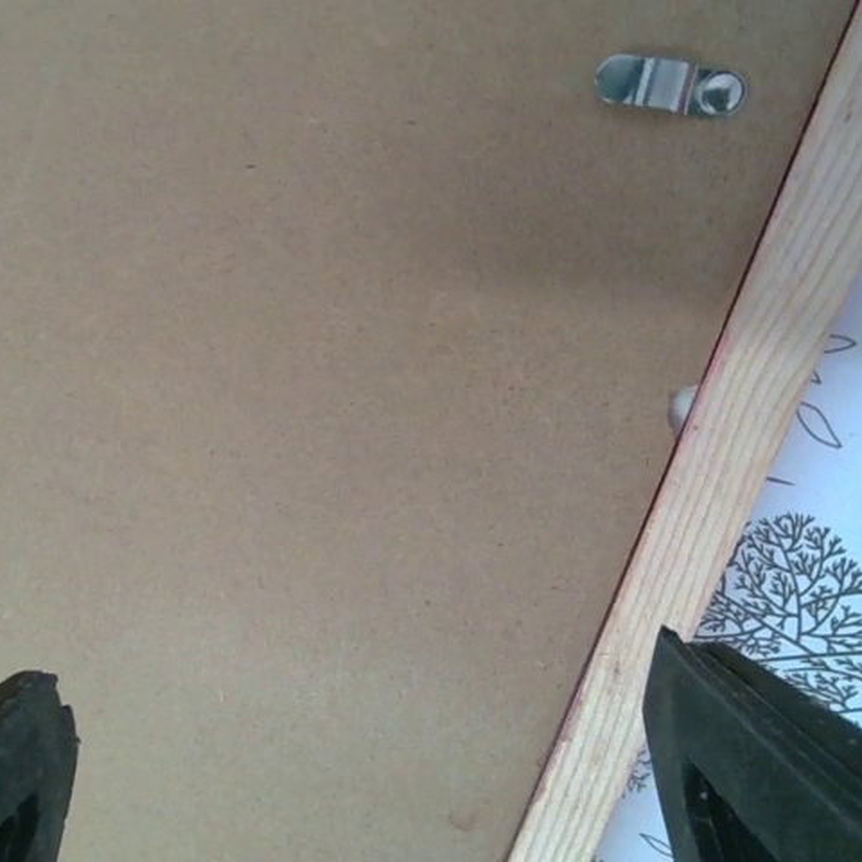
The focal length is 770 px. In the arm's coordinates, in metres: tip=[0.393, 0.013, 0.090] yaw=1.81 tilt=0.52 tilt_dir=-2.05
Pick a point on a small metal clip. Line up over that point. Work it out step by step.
Small metal clip: pixel (650, 81)
Going straight down, the gripper lands at: (496, 563)
Gap right in the image ≈ 0.028 m
Gap up in the image ≈ 0.091 m
Image right, in the arm's axes = (cos(yaw), sin(yaw)) = (cos(1.81), sin(1.81)) = (-0.237, 0.972)
Image up, in the arm's axes = (-sin(yaw), cos(yaw)) = (-0.972, -0.237)
Move = gap right · image right + gap up · image up = 0.028 · (-0.237, 0.972) + 0.091 · (-0.972, -0.237) = (-0.095, 0.006) m
Goal = tip + move = (0.393, 0.013) + (-0.095, 0.006) = (0.298, 0.019) m
Distance to move = √((-0.095)² + 0.006²) = 0.095 m
Already lined up (within 0.02 m)? 0.095 ≥ 0.02, so no
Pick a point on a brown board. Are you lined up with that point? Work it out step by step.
Brown board: pixel (221, 291)
Going straight down, the gripper lands at: (496, 563)
Gap right in the image ≈ -0.062 m
Gap up in the image ≈ 0.058 m
Image right, in the arm's axes = (cos(yaw), sin(yaw)) = (cos(1.81), sin(1.81)) = (-0.237, 0.972)
Image up, in the arm's axes = (-sin(yaw), cos(yaw)) = (-0.972, -0.237)
Move = gap right · image right + gap up · image up = -0.062 · (-0.237, 0.972) + 0.058 · (-0.972, -0.237) = (-0.042, -0.074) m
Goal = tip + move = (0.393, 0.013) + (-0.042, -0.074) = (0.351, -0.061) m
Distance to move = √((-0.042)² + (-0.074)²) = 0.085 m
Lined up (within 0.02 m)? 0.085 ≥ 0.02, so no
